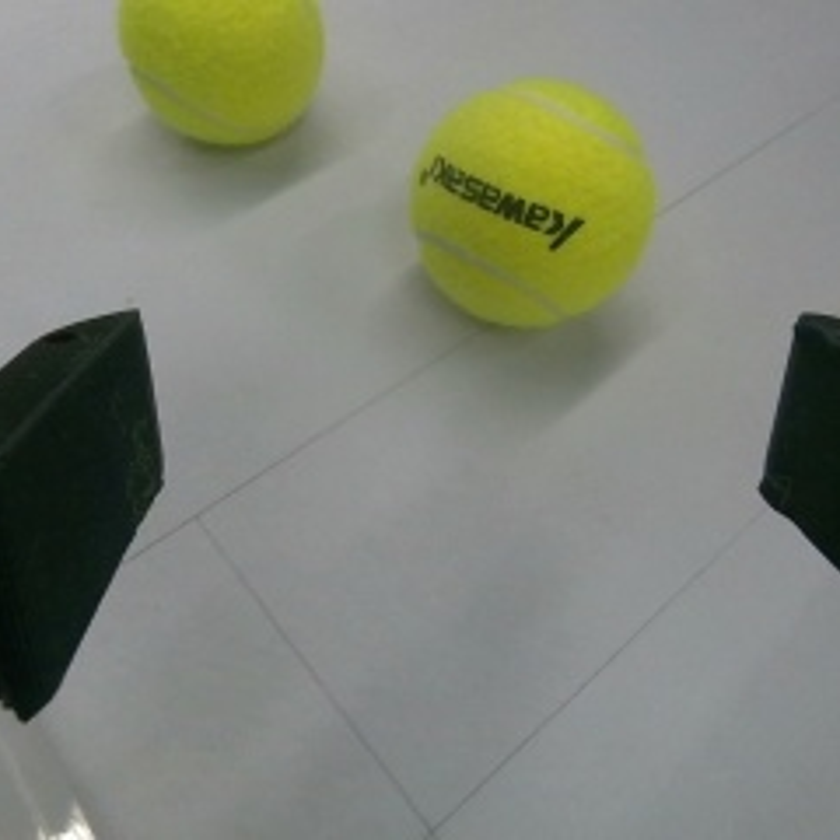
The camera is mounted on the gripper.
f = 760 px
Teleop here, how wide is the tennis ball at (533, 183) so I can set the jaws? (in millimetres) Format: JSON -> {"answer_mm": 62}
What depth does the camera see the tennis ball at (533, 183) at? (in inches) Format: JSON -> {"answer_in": 7}
